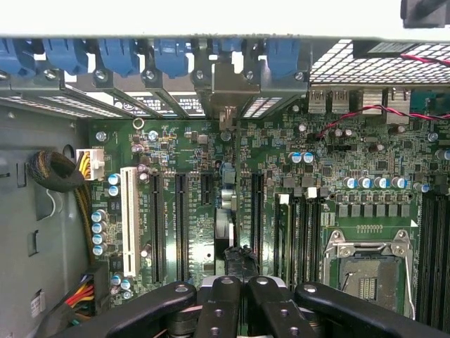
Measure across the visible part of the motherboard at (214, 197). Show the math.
Real size ≈ 28.5 cm
Opposite edges: (92, 193), (436, 206)
Size in the image = sqrt((436 - 92)^2 + (206 - 193)^2) = 344 px
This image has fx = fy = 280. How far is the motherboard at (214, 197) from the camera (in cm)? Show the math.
Depth = focal length * real size / size in the image = 280 * 28.5 / 344 = 23.2 cm
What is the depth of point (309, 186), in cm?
22.3
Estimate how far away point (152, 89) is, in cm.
11.7
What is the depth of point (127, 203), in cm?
21.5
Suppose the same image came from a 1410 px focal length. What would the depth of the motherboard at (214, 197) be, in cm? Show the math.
Depth = focal length * real size / size in the image = 1410 * 28.5 / 344 = 116.8 cm
